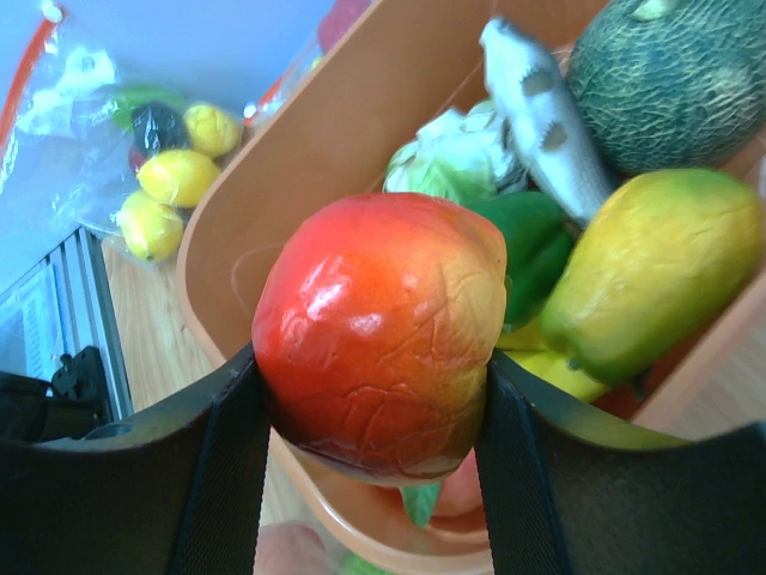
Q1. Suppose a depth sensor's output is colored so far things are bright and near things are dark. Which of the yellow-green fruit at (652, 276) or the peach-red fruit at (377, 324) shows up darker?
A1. The peach-red fruit.

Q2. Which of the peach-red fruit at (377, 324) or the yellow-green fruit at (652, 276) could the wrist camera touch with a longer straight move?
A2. The yellow-green fruit.

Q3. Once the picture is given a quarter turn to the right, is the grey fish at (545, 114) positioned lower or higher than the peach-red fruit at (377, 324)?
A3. Lower.

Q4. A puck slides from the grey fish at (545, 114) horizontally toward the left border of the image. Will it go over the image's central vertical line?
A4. Yes.

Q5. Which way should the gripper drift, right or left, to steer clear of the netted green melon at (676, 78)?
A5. Left.

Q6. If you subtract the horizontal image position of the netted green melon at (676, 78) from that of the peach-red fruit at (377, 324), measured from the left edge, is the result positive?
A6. No.

